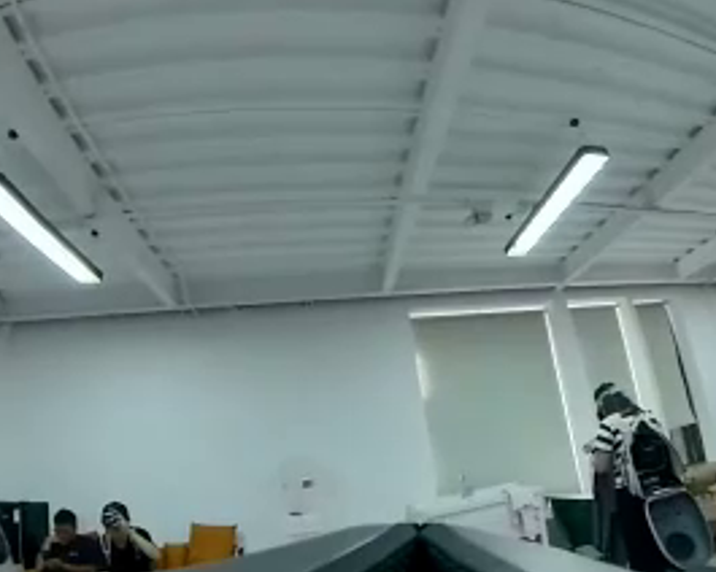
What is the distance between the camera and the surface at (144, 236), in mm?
2781 millimetres
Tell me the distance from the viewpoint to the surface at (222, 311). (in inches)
142.8 inches
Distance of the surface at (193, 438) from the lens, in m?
3.141 metres
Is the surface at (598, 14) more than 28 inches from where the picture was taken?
Yep
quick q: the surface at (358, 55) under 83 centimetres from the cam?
Nope
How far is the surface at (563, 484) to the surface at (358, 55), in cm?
378.4 centimetres
